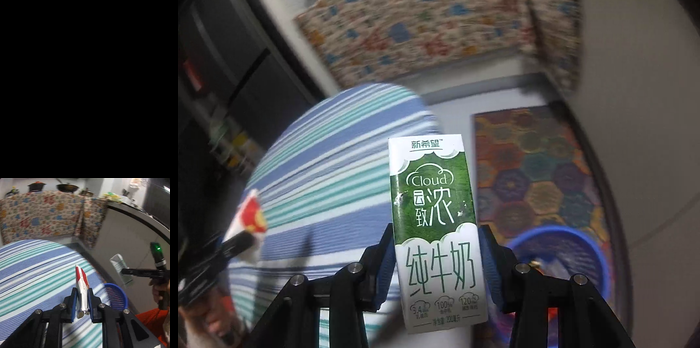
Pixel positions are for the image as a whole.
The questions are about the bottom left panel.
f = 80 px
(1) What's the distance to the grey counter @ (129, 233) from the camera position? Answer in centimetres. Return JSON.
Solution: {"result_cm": 52.4}
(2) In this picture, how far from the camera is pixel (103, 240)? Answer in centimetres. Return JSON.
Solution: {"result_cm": 77.4}
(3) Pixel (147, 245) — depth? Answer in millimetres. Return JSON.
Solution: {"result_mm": 426}
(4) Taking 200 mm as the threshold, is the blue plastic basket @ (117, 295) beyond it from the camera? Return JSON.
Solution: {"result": true}
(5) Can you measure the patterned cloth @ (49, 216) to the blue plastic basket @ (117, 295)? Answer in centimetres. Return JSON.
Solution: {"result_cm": 95.1}
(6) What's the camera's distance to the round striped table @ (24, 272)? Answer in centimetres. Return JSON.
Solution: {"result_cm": 22.3}
